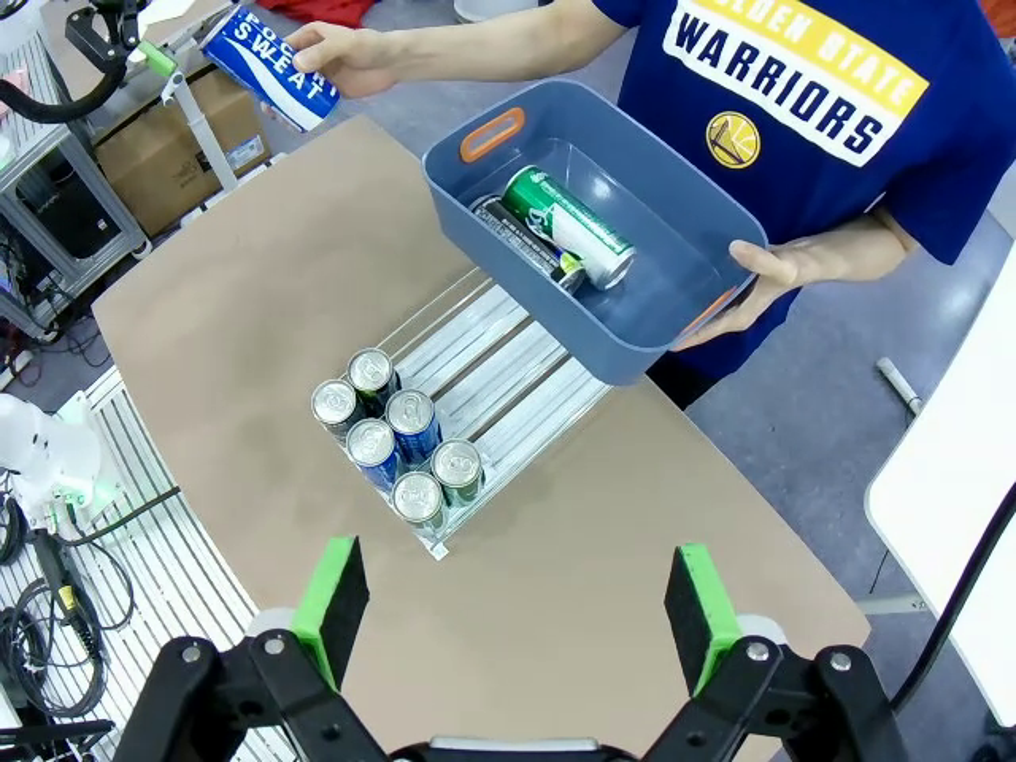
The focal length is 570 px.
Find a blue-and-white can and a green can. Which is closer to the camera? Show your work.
Blue-and-white can: pixel (242, 43), depth ≈ 36.1 cm
Green can: pixel (537, 199), depth ≈ 49.8 cm
Compare the depths: 36.1 < 49.8
Closer to the camera: blue-and-white can
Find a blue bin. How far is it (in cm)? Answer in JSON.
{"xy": [559, 127], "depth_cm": 56.6}
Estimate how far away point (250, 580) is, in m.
0.660
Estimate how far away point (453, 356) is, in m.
0.767
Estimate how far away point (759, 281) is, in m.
0.482
